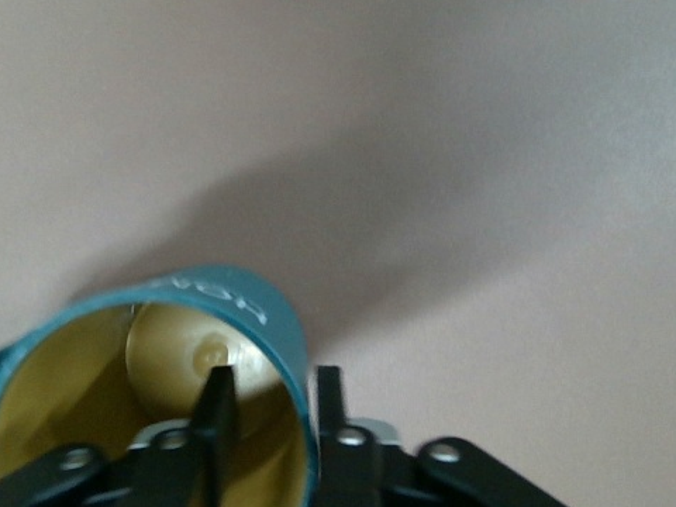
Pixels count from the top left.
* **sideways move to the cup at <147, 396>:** left: 5.0 cm
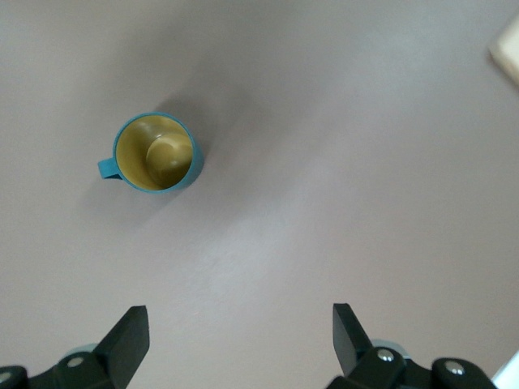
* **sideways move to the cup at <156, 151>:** left: 11.8 cm
